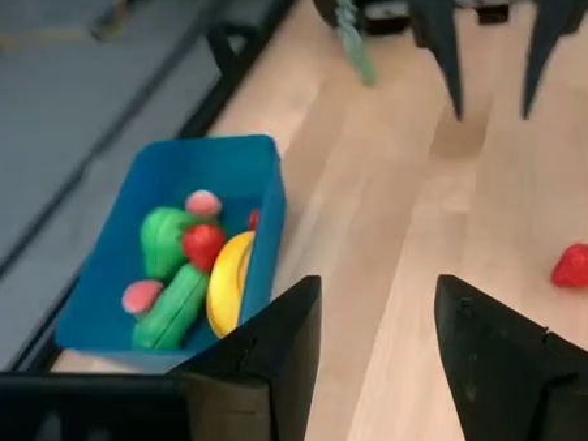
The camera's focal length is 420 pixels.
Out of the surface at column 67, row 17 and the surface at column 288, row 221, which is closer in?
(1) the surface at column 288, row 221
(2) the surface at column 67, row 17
1

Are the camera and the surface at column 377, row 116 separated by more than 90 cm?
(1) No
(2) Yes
1

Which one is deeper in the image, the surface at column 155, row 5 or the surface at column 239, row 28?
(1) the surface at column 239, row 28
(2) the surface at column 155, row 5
2

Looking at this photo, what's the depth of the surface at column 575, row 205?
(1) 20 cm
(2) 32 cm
2

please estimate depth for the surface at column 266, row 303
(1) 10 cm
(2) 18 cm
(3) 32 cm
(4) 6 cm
3

